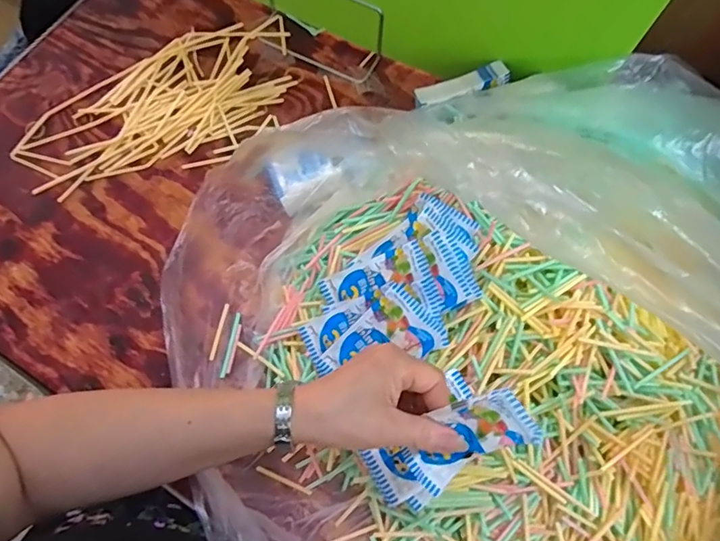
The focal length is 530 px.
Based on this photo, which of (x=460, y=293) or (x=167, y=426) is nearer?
(x=167, y=426)

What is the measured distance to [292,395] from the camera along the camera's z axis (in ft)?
1.206

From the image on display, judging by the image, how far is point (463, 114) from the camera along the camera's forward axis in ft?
1.744

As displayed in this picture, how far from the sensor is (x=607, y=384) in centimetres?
43.7

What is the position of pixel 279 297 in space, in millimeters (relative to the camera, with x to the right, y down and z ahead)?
(-80, 27, 534)

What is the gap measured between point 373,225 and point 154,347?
25.4 centimetres

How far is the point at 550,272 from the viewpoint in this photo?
1.543 ft

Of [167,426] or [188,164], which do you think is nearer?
[167,426]

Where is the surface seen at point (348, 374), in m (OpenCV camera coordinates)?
(-0.008, 0.072, 0.370)

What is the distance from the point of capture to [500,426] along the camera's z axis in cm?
35.5

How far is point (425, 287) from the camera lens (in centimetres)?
46.9

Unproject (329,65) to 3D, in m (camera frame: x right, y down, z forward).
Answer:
(-0.036, -0.247, 0.644)

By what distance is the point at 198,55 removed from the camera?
2.103 feet

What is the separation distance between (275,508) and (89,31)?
0.595 m

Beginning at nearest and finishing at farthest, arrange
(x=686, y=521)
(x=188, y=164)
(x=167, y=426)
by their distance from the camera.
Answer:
(x=167, y=426) < (x=686, y=521) < (x=188, y=164)

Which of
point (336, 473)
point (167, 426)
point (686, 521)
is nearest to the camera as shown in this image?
point (167, 426)

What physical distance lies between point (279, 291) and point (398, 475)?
207 millimetres

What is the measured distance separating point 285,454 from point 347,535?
9.0 centimetres

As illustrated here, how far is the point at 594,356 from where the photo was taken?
445 millimetres

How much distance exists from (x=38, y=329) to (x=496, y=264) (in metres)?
0.460

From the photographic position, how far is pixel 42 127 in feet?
2.021

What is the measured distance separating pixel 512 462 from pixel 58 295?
18.87 inches

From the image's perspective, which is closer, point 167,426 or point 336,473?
point 167,426
